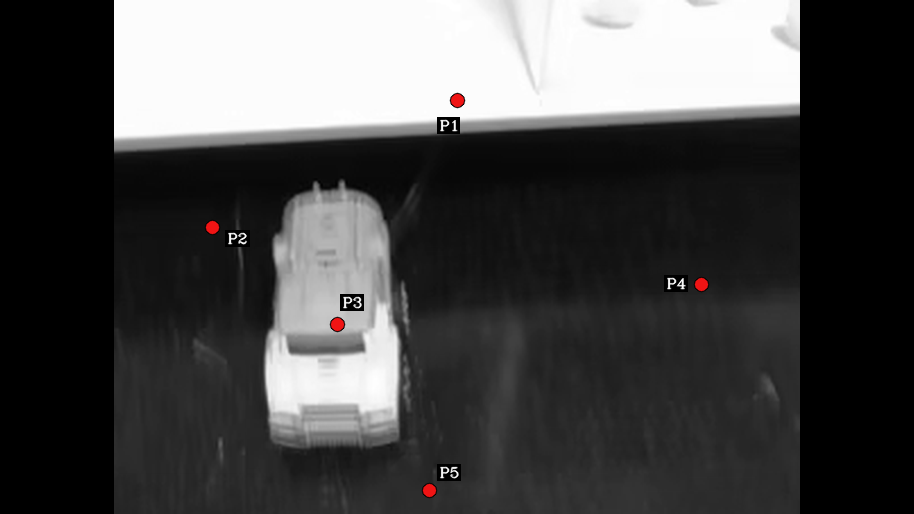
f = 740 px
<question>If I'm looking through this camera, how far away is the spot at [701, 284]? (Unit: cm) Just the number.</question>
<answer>41.0</answer>
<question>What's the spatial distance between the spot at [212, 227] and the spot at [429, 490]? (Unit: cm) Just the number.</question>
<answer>20.5</answer>
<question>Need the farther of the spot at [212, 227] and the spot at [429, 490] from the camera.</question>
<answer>spot at [212, 227]</answer>
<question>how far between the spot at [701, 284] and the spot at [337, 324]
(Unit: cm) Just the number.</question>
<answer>21.6</answer>
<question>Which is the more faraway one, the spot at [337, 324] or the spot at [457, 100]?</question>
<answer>spot at [457, 100]</answer>
